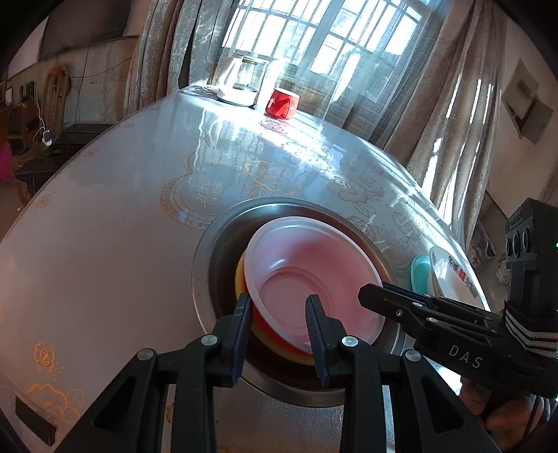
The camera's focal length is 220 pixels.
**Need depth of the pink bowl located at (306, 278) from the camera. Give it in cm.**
The pink bowl located at (306, 278) sits about 19.7 cm away.

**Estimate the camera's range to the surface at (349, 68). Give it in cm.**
Estimated at 76.9 cm.

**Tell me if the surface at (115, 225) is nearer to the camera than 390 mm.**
Yes

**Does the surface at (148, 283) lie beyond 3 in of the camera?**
Yes

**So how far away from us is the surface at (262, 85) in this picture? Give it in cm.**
I'd say 54.5 cm.

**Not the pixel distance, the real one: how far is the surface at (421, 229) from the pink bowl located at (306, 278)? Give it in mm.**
~399 mm

